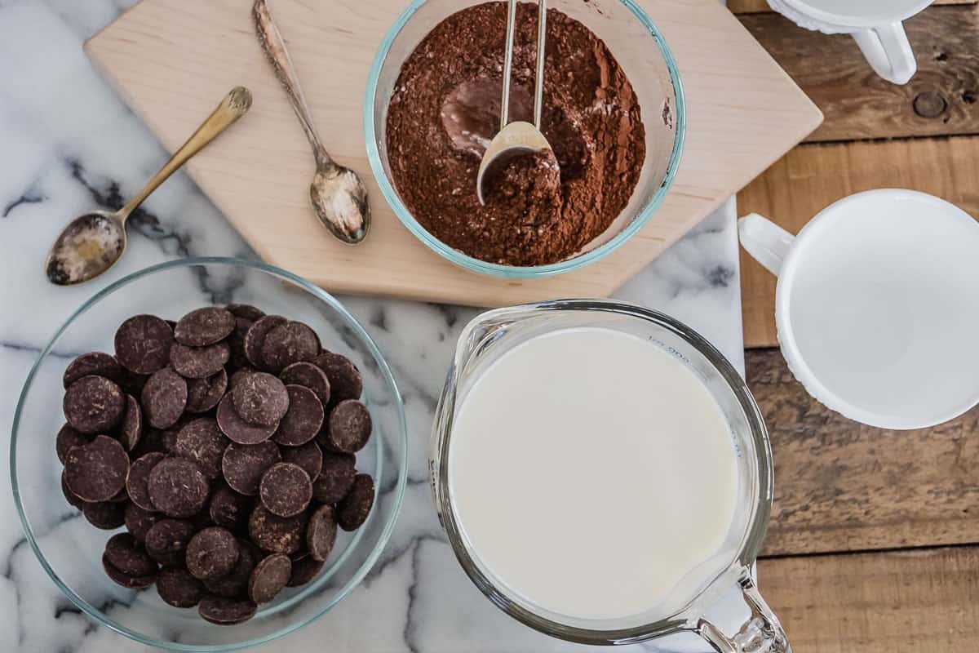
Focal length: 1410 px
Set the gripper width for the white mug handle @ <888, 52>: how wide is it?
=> For the white mug handle @ <888, 52>, the width is 30 millimetres.
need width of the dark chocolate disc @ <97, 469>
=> The estimated width of the dark chocolate disc @ <97, 469> is 28 millimetres.
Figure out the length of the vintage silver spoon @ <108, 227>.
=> Taking its longest dimension, the vintage silver spoon @ <108, 227> measures about 126 millimetres.
